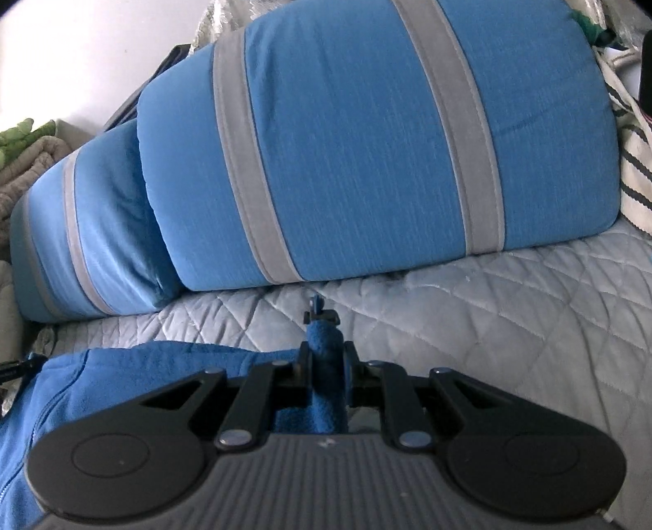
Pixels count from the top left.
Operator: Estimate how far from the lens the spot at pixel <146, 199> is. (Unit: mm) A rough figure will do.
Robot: 381
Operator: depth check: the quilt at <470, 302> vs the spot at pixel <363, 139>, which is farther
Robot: spot at pixel <363, 139>
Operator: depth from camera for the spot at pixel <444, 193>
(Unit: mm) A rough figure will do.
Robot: 254
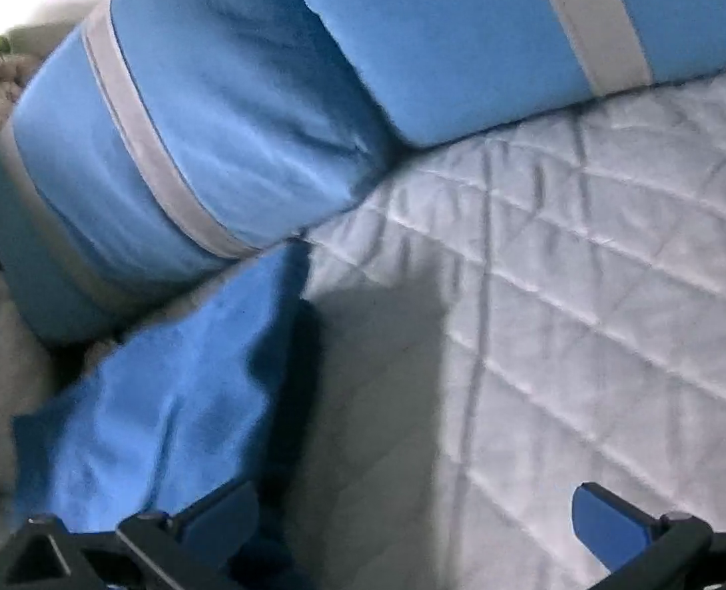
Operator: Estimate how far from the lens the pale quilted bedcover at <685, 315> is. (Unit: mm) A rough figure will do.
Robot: 184
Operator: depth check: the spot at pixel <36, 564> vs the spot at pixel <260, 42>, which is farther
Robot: spot at pixel <260, 42>
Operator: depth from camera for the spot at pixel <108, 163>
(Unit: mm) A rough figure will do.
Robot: 439
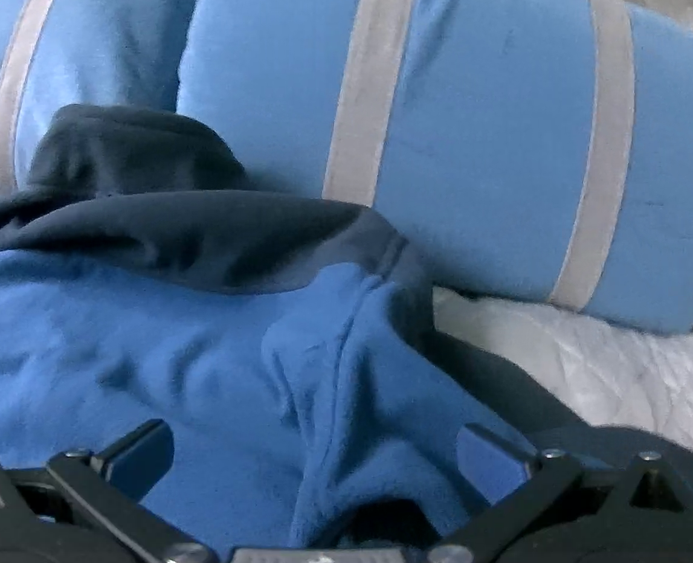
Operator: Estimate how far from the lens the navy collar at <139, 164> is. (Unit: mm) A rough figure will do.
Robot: 293
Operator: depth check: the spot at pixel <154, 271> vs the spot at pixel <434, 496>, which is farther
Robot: spot at pixel <154, 271>
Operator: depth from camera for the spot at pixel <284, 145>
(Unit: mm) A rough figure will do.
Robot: 363
